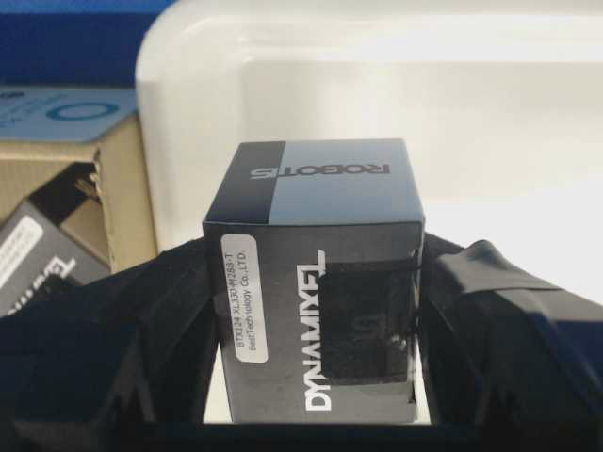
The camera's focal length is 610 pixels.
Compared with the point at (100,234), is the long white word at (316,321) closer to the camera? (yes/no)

yes

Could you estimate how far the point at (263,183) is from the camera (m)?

0.147 m

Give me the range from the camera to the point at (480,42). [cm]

21.2 cm

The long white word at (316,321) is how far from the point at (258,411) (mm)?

32 mm

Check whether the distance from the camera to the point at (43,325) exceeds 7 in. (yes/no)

no

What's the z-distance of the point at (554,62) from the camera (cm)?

21.3 cm

